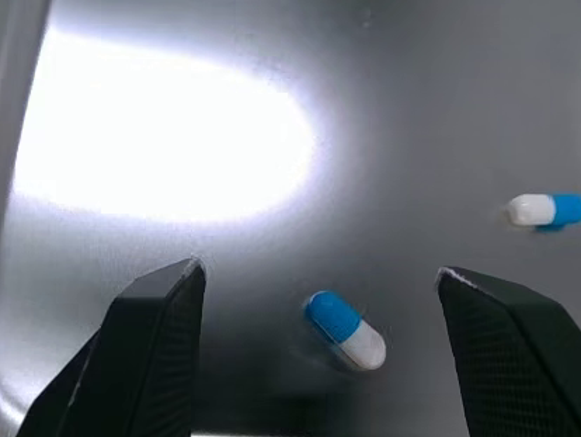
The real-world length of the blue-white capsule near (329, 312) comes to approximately 2.1 centimeters.
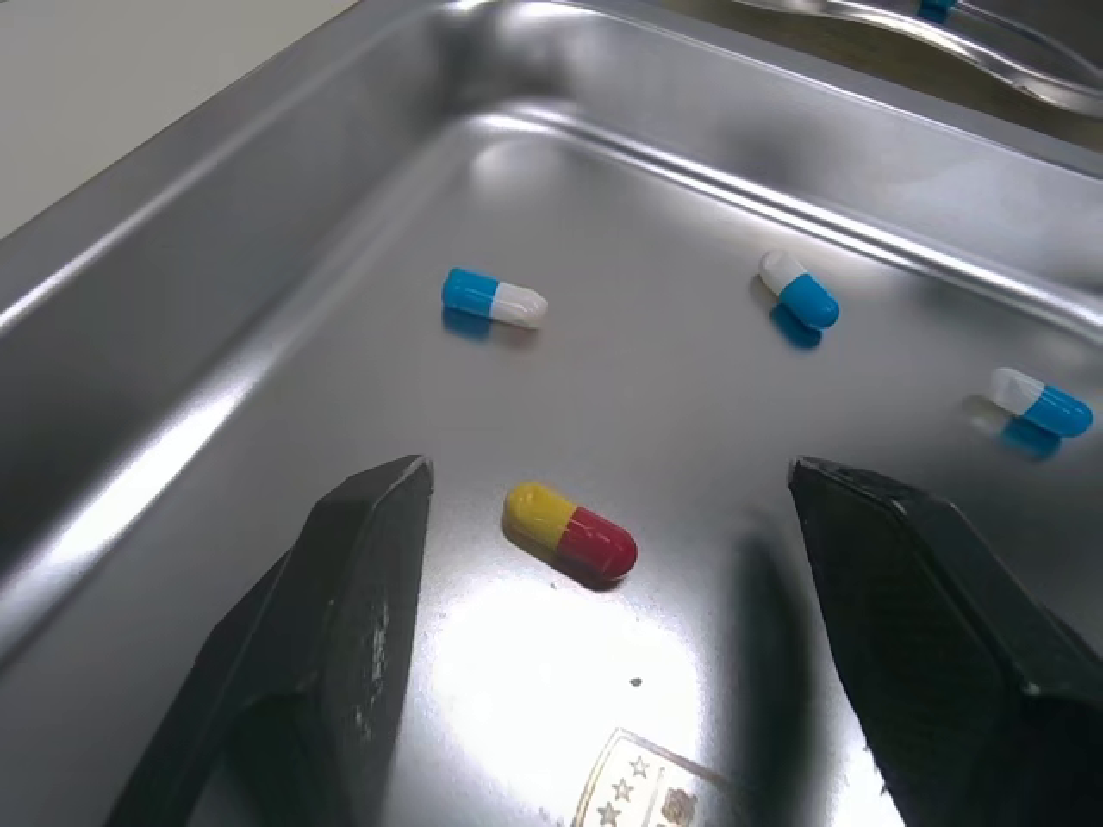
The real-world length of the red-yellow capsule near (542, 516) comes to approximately 2.1 centimeters.
